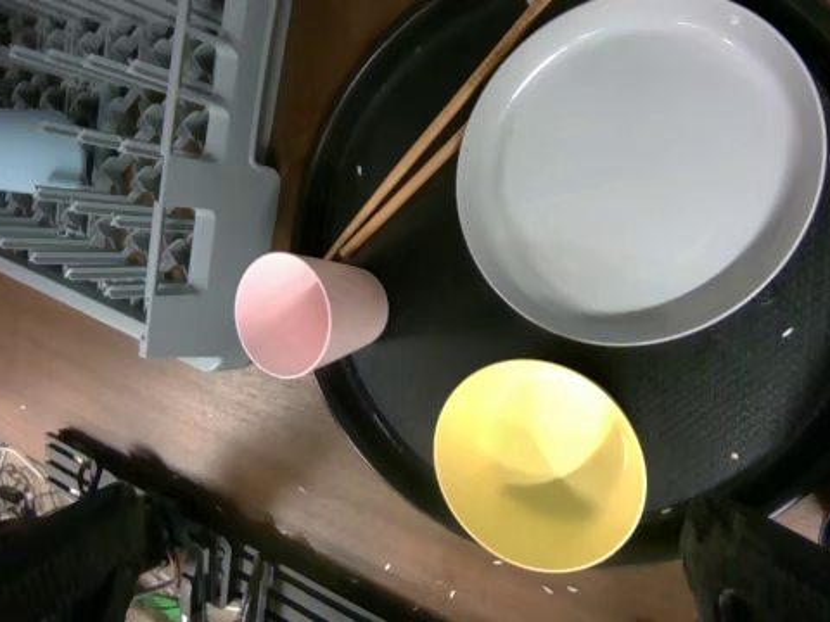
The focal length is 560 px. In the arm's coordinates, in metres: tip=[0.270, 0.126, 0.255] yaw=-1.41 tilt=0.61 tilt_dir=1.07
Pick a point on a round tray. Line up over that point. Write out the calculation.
Round tray: at (751, 398)
Going straight down, the gripper lands at: (625, 348)
Gap right in the picture ≈ 0.062 m
Gap up in the picture ≈ -0.024 m
Picture right, in the arm's axes = (cos(yaw), sin(yaw)) = (cos(-1.41), sin(-1.41)) = (0.160, -0.987)
Picture up, in the arm's axes = (-sin(yaw), cos(yaw)) = (0.987, 0.160)
Move = gap right × picture right + gap up × picture up = 0.062 × (0.160, -0.987) + (-0.024) × (0.987, 0.160) = (-0.014, -0.065) m
New position = tip + move = (0.270, 0.126) + (-0.014, -0.065) = (0.256, 0.061) m
Distance to move = √((-0.014)² + (-0.065)²) = 0.066 m
Lined up before moving (within 0.02 m)? 0.066 ≥ 0.02, so no
